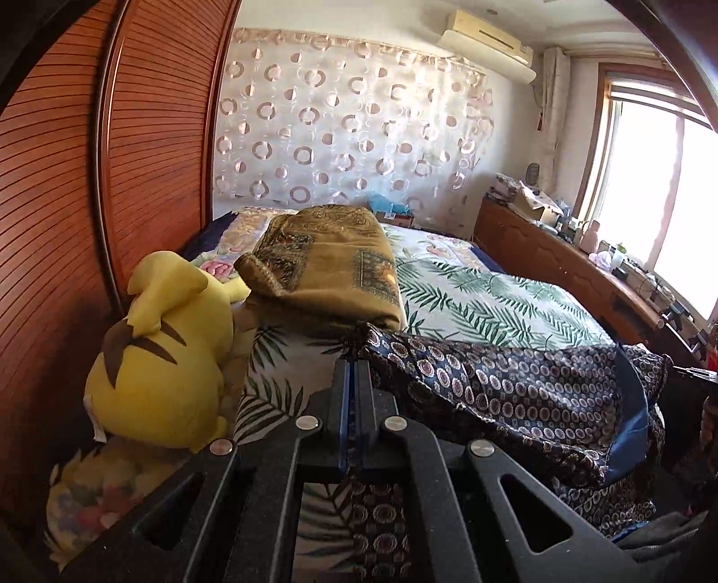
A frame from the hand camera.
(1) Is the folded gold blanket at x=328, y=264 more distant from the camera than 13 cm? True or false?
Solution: True
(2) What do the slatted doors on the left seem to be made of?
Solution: They seem to be made of wood, with a reddish-brown finish.
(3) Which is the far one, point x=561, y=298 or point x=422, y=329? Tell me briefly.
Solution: Of point x=561, y=298 and point x=422, y=329, the more distant from the viewpoint is point x=561, y=298.
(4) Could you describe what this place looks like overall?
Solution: This is a bedroom with a large bed covered in patterned fabrics, with a folded blanket and a yellow plush toy on it. Reddish-brown slatted doors stand on the left, and a bright window is on the right above a long wooden surface crowded with small items. A patterned curtain hangs along the back wall, with an air conditioner mounted high up near the corner.
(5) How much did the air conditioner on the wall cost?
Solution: I can't tell its price from the photo.
